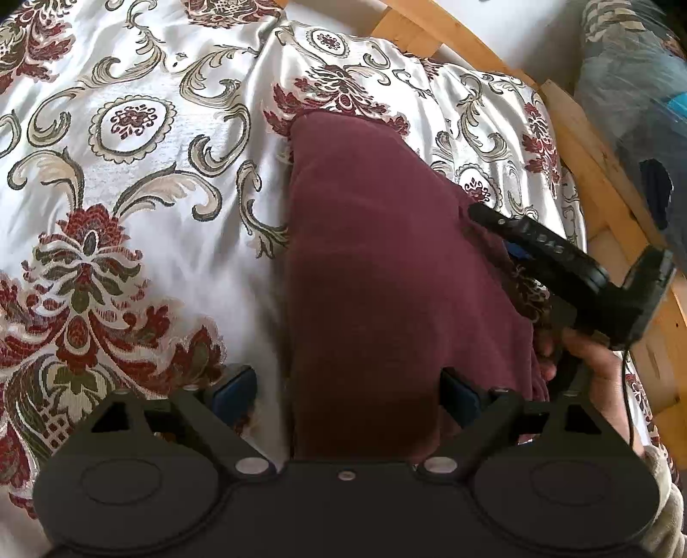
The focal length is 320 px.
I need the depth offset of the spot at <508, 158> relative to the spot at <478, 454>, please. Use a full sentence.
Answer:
The distance from the camera to the spot at <508, 158> exceeds that to the spot at <478, 454> by 11.7 in.
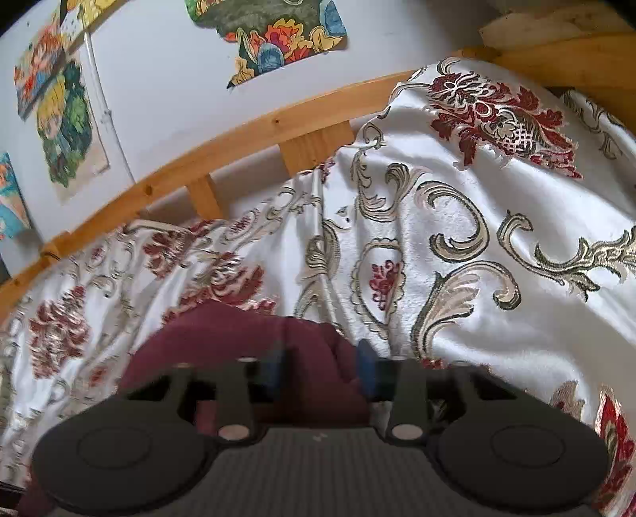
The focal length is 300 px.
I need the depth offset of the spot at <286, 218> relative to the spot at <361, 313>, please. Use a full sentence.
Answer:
The distance from the camera to the spot at <286, 218> exceeds that to the spot at <361, 313> by 5.1 in.
